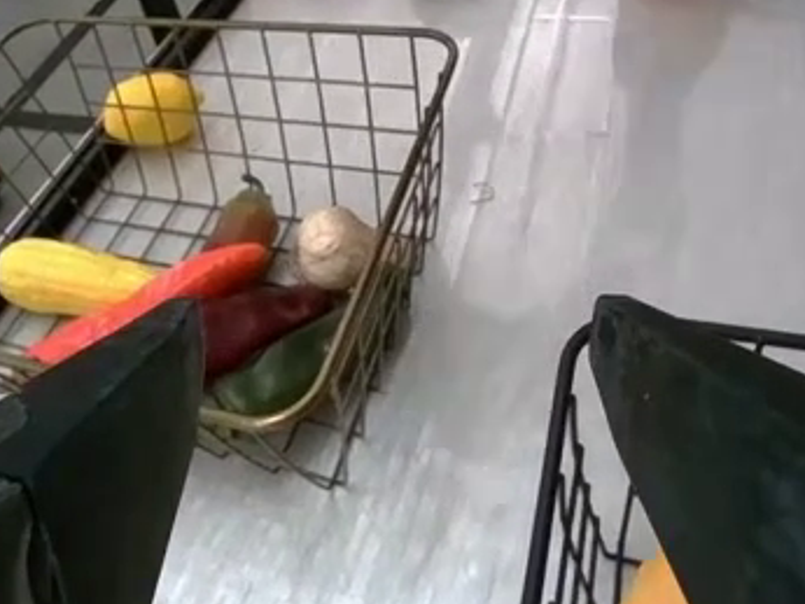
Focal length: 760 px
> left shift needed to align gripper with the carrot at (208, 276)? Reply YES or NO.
YES
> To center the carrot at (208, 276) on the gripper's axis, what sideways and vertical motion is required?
71 mm to the left and 110 mm down
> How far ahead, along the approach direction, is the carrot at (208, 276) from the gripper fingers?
251 mm
